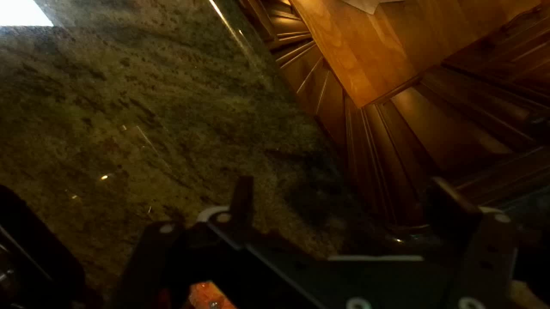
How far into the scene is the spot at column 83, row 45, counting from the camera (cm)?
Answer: Around 32.9 centimeters.
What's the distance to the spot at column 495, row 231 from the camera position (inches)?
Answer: 4.2 inches from the camera.
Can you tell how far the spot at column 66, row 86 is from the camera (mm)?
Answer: Roughly 354 millimeters from the viewpoint.
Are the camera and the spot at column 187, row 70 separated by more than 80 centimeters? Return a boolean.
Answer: False
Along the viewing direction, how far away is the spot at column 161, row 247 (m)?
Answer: Its depth is about 0.099 meters.
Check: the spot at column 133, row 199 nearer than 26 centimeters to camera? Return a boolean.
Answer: False
